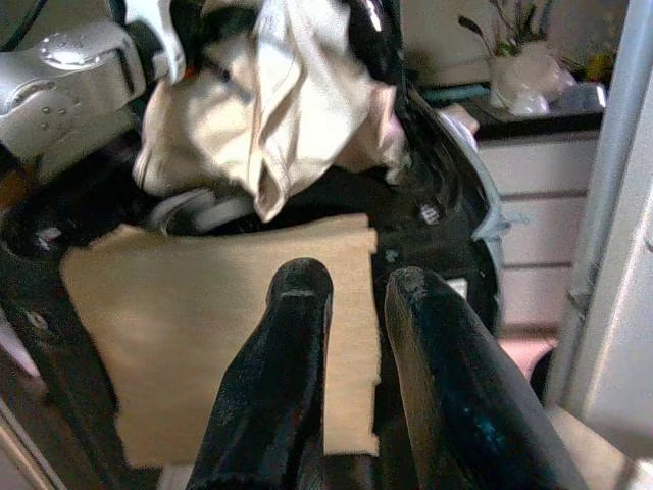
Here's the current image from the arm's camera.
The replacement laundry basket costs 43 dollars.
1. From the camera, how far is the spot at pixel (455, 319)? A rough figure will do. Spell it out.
Three inches
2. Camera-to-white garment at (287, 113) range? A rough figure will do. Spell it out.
Sixteen inches
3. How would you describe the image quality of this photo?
The image is grainy and somewhat blurry, with bright highlights on the pale fabric.
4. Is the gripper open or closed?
Open, with a gap between the fingers
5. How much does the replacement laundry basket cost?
43 dollars
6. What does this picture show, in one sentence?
A robot's wrist camera looks past two dark gripper fingers at a tan sheet and a bundle of cream-coloured fabric on a black surface, with pale drawers in the background.
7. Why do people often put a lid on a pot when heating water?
A lid keeps heat in, so the water boils sooner.
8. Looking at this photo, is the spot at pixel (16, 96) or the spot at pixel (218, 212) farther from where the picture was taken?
The spot at pixel (218, 212)
